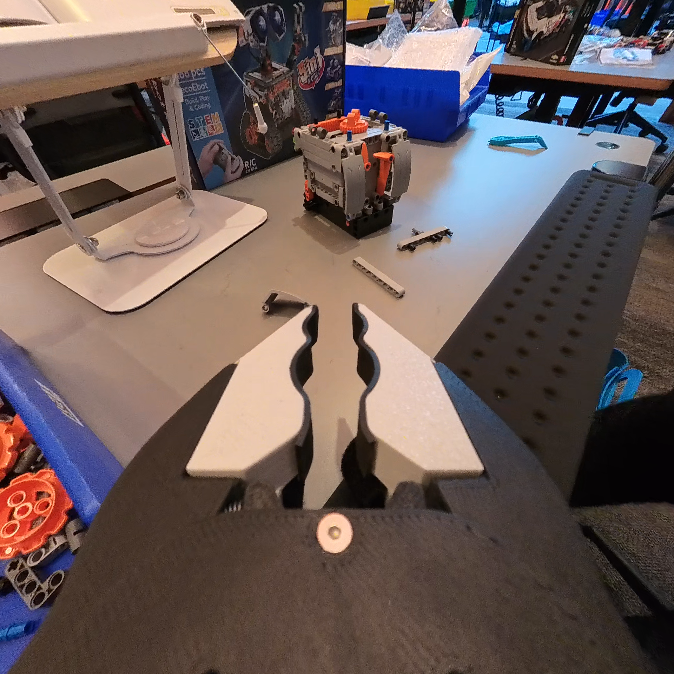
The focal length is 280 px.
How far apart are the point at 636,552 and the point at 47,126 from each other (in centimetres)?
225.1

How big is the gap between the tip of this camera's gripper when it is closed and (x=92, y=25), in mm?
268

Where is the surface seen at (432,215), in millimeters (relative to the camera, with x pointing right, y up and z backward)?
(125, 160, -371)

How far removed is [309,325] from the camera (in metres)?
0.12

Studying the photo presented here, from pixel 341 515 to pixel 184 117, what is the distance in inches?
19.17

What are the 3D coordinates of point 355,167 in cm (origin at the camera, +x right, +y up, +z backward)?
(1.8, 16.6, -27.7)

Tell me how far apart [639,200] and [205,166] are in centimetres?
56.6

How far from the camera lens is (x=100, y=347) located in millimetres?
245

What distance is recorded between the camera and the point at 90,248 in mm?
303

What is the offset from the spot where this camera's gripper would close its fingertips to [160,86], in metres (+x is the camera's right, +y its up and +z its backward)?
(-0.211, 0.283, -0.186)

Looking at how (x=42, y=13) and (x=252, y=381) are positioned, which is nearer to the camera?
(x=252, y=381)

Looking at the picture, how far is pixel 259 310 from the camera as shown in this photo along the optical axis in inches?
10.60

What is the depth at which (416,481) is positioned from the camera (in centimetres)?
6.2

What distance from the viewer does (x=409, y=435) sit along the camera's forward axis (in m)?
0.07

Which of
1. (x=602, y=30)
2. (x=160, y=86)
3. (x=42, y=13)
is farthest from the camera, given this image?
(x=602, y=30)

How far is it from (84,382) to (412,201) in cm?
41.7

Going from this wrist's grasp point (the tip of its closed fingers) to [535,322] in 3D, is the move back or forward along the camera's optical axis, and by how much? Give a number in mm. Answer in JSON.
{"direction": "forward", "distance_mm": 69}

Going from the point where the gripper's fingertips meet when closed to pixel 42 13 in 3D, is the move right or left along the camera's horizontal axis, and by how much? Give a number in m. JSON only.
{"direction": "left", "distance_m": 0.194}

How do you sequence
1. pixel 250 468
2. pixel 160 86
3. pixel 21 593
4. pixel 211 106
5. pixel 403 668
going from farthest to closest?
pixel 211 106
pixel 160 86
pixel 21 593
pixel 250 468
pixel 403 668

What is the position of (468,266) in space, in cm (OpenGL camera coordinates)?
(14.0, 7.5, -30.1)

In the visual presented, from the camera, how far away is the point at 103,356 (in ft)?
0.78

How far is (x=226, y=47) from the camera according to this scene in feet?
0.96

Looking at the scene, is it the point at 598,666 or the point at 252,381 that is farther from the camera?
the point at 252,381

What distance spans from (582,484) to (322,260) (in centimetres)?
55.6

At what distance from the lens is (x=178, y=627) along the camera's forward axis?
1.56 inches

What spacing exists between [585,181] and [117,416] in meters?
0.58
